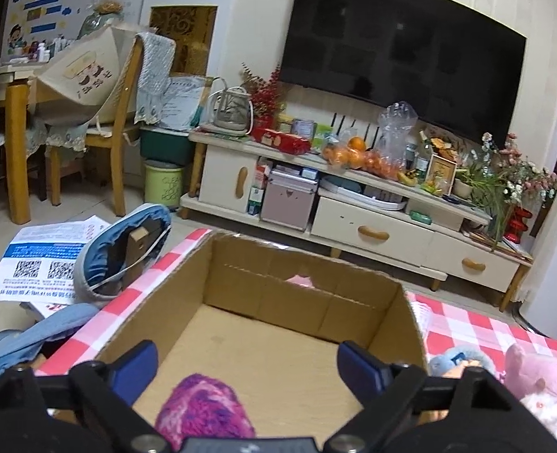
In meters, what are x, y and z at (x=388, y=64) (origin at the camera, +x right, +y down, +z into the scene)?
(0.496, -0.726, 1.313)

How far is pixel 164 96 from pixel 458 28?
1439 mm

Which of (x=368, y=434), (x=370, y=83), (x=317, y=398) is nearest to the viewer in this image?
(x=368, y=434)

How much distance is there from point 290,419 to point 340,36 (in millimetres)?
1491

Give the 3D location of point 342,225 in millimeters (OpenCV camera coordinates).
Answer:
(257, -5, 1348)

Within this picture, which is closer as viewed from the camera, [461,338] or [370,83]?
[461,338]

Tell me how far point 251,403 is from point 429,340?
0.262m

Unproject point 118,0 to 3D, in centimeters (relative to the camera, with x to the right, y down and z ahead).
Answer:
(-77.6, -120.4, 130.2)

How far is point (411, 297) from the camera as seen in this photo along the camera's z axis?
49.1 cm

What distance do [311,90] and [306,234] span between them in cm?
66.9

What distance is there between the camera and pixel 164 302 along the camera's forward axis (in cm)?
24.1

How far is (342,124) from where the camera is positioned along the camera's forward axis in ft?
4.885

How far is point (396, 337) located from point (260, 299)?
146 mm

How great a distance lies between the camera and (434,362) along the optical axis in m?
0.308

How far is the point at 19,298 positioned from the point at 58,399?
465 millimetres

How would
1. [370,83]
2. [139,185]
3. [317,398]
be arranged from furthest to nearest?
[139,185] > [370,83] > [317,398]

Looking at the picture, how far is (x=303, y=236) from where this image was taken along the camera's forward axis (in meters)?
1.388

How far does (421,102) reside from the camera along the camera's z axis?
134.2 cm

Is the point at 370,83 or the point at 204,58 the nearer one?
the point at 370,83

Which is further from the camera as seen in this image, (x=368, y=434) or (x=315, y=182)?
(x=315, y=182)

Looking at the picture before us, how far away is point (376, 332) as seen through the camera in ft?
1.093

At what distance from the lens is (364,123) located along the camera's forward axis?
1.473 metres

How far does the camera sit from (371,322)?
332 millimetres
